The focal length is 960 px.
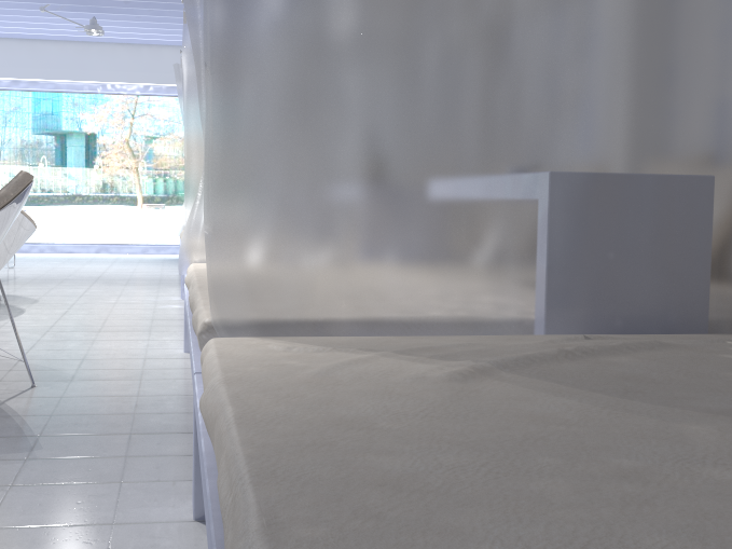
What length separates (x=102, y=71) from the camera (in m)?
10.9

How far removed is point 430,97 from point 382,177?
0.68ft

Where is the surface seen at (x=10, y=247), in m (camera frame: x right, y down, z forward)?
(-2.12, -0.16, 5.63)

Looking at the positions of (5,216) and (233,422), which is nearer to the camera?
(233,422)

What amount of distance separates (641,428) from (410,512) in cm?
46

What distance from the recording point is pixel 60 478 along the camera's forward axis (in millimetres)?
2267

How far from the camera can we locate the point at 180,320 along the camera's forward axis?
524 centimetres

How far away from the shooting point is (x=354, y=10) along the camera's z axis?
6.69 ft

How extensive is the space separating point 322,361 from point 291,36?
31.0 inches

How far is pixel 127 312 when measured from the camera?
5.58 m

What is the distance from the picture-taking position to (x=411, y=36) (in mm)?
2062

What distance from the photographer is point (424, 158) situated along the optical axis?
6.81 feet

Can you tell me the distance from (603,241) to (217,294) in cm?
88

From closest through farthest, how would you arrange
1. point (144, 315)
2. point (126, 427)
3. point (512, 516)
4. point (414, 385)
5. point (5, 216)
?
point (512, 516) → point (414, 385) → point (126, 427) → point (5, 216) → point (144, 315)

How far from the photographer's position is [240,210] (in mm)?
2033

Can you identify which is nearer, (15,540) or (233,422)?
(233,422)

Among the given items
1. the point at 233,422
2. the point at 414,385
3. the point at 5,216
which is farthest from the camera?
the point at 5,216

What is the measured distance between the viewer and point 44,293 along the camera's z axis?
6.52 meters

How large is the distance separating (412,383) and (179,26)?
9.30 meters

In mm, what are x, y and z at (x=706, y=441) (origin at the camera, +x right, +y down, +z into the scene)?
(395, 194, 1124)

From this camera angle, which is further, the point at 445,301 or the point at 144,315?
the point at 144,315

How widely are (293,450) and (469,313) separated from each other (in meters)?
1.16

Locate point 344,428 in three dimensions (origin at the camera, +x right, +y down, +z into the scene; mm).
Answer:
(-26, 184, 1146)
